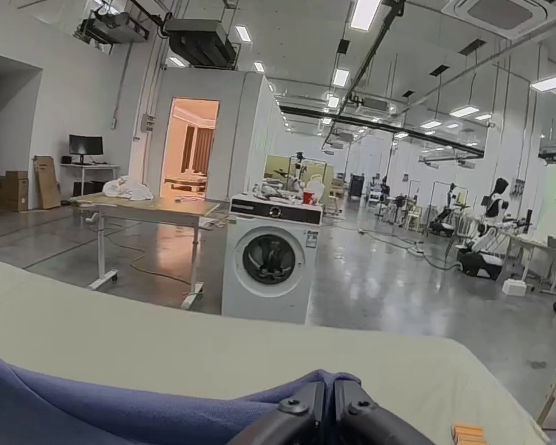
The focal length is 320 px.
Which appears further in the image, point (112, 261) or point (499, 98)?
point (499, 98)

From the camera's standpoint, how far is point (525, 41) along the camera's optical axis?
381.5cm

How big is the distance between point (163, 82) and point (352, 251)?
221.90 inches

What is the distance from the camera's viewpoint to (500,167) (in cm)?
565.6

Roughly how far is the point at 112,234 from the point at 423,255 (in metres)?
4.939

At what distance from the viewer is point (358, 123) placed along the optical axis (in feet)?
25.551

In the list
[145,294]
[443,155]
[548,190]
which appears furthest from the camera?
[443,155]

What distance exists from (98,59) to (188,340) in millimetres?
6866

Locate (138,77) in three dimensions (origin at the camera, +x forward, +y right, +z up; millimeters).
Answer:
(6041, -3037, 3041)

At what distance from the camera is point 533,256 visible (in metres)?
4.600

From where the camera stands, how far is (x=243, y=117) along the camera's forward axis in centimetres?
676.2

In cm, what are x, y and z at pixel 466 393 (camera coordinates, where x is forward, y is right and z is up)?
(66.0, 48.5, -45.5)

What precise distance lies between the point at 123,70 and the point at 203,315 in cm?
689.3

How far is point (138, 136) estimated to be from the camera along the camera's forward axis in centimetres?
642.8

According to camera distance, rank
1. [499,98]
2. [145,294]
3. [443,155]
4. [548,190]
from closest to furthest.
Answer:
[145,294]
[548,190]
[499,98]
[443,155]

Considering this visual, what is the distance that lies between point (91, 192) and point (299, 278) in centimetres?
529.6

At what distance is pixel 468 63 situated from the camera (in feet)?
23.766

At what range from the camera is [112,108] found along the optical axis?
241.90 inches

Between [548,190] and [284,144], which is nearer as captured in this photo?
[548,190]

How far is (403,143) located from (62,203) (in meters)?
7.892

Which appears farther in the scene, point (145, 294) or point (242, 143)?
point (242, 143)

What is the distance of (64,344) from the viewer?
703mm

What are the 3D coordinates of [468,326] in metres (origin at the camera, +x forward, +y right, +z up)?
(2.396, 1.675, -0.923)
